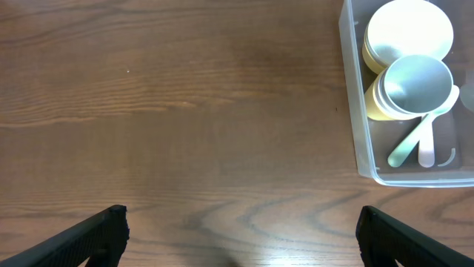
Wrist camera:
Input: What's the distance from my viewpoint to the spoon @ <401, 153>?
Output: Close to 0.39 metres.
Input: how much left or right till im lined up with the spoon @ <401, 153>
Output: I'd say 0.27 metres to the right.
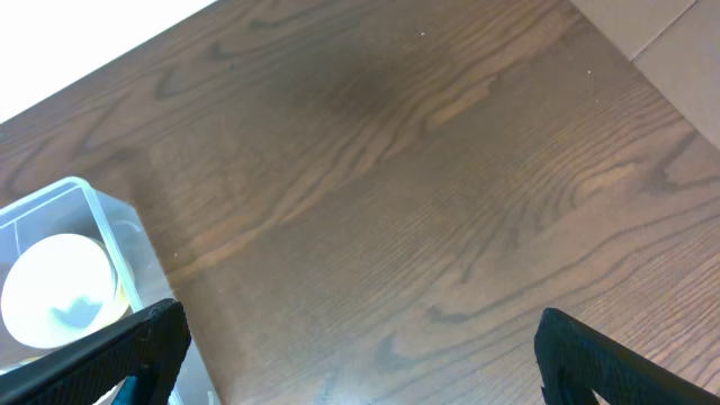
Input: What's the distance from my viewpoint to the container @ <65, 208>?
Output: Close to 0.40 metres.
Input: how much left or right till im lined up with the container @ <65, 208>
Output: I'd say 0.33 metres to the left.
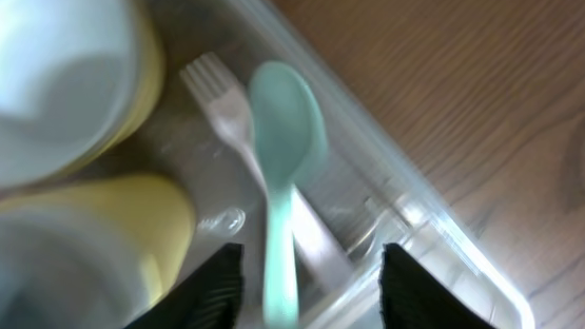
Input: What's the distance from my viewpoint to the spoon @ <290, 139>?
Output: Close to 0.21 metres.
